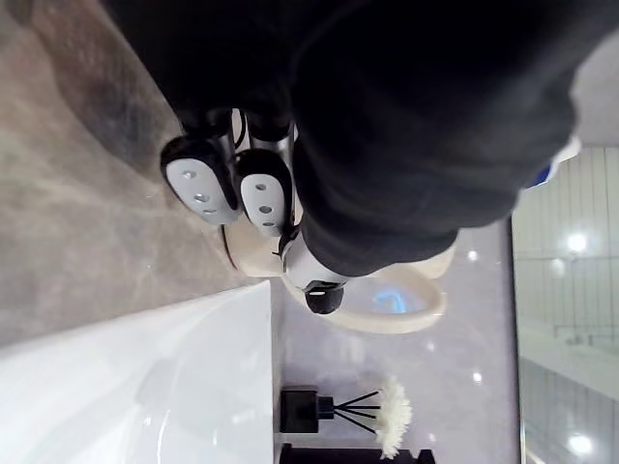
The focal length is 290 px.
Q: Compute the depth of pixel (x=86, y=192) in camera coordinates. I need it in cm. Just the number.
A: 8.3
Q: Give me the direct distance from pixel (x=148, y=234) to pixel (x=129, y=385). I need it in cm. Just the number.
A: 15.4
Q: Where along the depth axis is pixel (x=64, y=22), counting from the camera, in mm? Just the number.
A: 75
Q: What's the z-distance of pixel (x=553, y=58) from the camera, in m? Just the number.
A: 0.045
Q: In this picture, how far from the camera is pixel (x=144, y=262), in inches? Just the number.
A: 4.3
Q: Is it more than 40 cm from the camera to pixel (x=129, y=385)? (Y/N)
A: N
